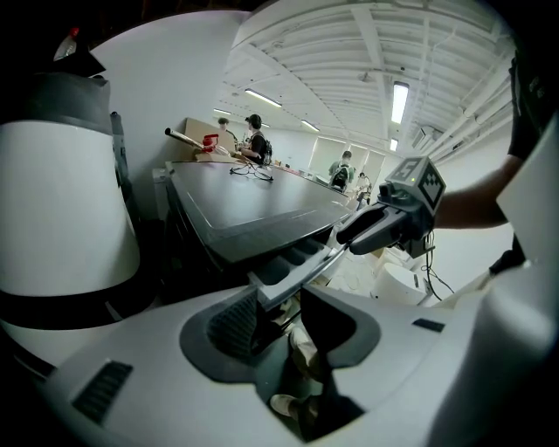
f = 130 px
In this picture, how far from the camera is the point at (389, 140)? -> Approximately 296.1 cm.
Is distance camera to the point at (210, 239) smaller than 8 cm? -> No.
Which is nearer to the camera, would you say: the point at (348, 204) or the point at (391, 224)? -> The point at (391, 224).
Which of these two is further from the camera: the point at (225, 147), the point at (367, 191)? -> The point at (367, 191).
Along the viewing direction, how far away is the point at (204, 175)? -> Approximately 31.3 cm.
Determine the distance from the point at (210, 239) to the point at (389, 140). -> Approximately 518.3 cm.
